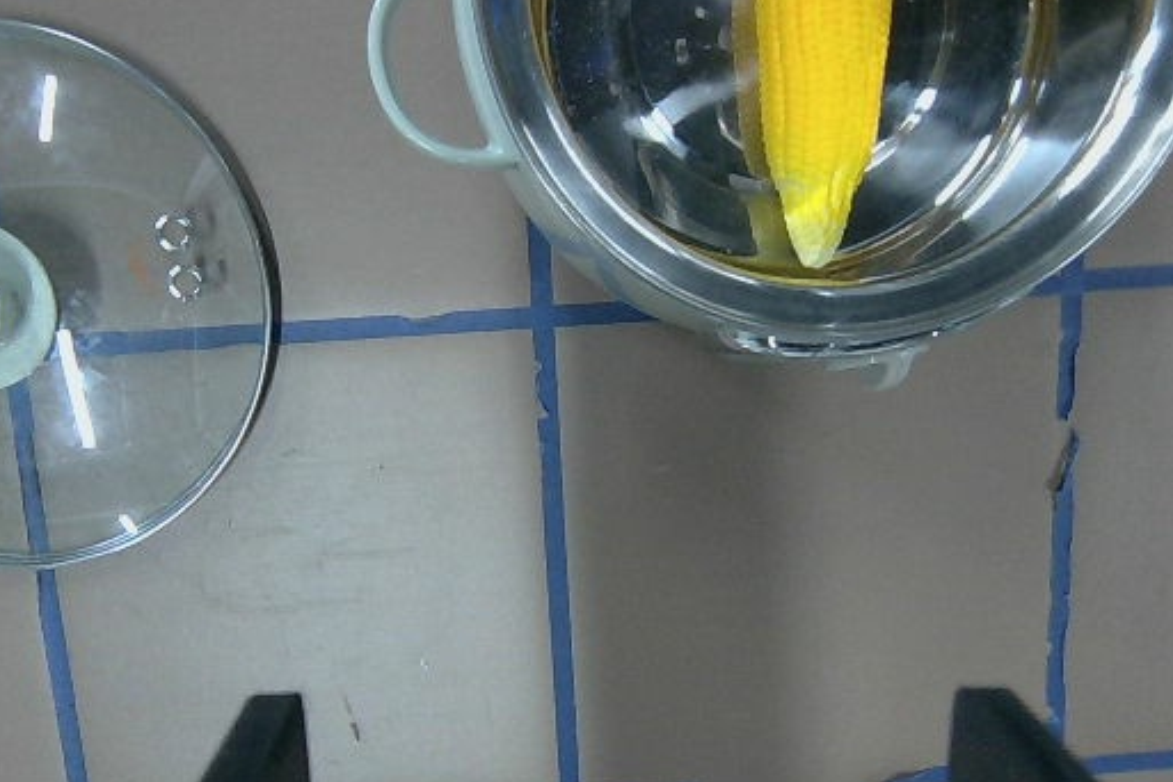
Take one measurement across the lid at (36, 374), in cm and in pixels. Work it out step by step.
Real size ≈ 23.9 cm
Opposite edges: (36, 28), (36, 565)
Apparent size = 565 - 28 = 537 px
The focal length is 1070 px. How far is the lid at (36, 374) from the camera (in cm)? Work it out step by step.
Depth = focal length × real size / apparent size = 1070 × 23.9 / 537 = 47.6 cm
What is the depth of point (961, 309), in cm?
35.1
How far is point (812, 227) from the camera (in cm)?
39.8
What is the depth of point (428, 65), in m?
0.463
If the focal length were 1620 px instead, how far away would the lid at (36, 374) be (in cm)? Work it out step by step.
Depth = focal length × real size / apparent size = 1620 × 23.9 / 537 = 72.1 cm
